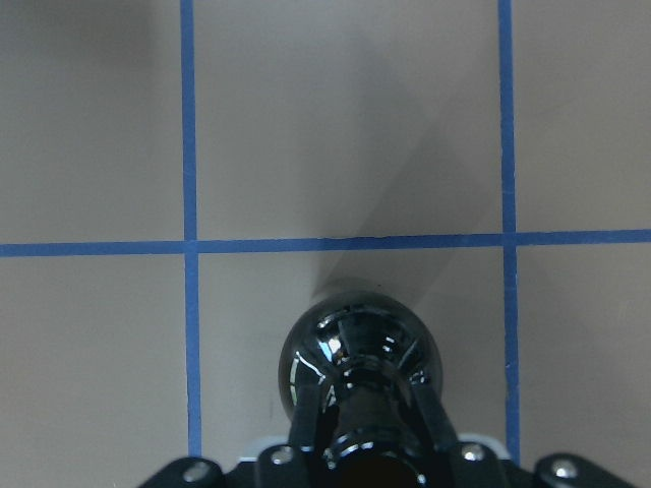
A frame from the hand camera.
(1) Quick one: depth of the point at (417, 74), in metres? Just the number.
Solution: 0.355
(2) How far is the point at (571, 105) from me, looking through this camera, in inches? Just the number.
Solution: 13.9
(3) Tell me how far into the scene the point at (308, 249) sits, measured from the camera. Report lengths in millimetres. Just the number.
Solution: 359
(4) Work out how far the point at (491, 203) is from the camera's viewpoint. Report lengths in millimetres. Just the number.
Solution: 355
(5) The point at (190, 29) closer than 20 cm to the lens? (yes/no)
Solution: No
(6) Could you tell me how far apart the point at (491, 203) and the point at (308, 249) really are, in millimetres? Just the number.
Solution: 142
